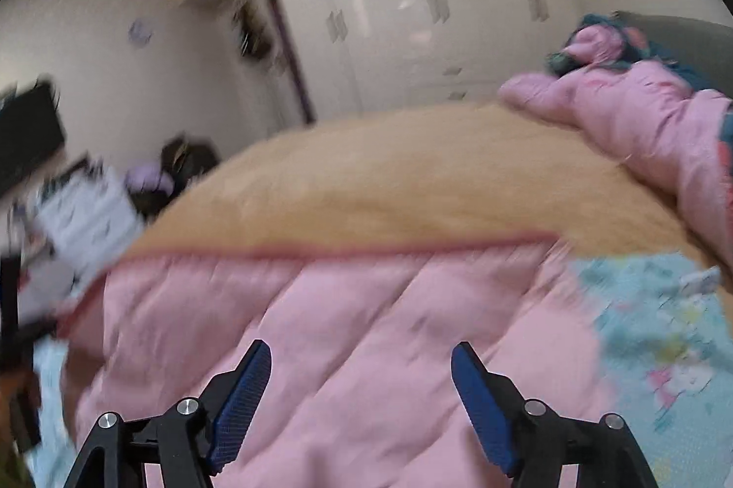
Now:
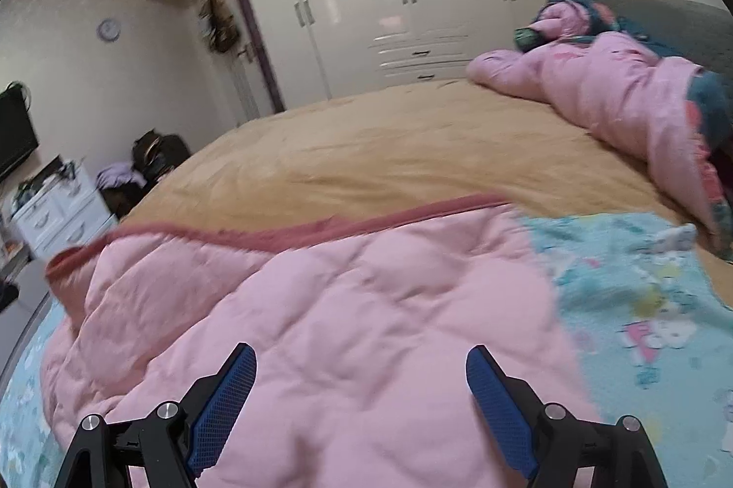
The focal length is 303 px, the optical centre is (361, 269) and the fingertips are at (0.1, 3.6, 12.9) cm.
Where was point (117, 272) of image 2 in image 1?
[143, 294]
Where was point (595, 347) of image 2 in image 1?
[620, 394]
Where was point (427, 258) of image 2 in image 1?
[472, 298]
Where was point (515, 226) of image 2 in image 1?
[559, 268]
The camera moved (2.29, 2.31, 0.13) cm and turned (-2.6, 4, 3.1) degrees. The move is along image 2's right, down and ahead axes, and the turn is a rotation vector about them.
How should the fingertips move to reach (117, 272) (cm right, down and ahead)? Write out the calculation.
Match in image 1: (143, 294)
Lens distortion: too large to triangulate
Estimated depth ≈ 18.1 cm
Right of the camera ≈ -19.3 cm
Down from the camera ≈ 0.2 cm
From the fingertips = (right, down, depth) - fingertips = (-19.3, 0.2, 18.1) - (0.1, 3.6, 12.9) = (-19.4, -3.4, 5.2) cm
Between the fingers? no
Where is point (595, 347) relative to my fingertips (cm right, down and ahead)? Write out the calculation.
Match in image 1: (620, 394)
Lens distortion: too large to triangulate
Estimated depth ≈ 20.3 cm
Right of the camera ≈ 20.9 cm
Down from the camera ≈ 7.0 cm
From the fingertips = (right, down, depth) - fingertips = (20.9, 7.0, 20.3) - (0.1, 3.6, 12.9) = (20.8, 3.4, 7.4) cm
Between the fingers? no
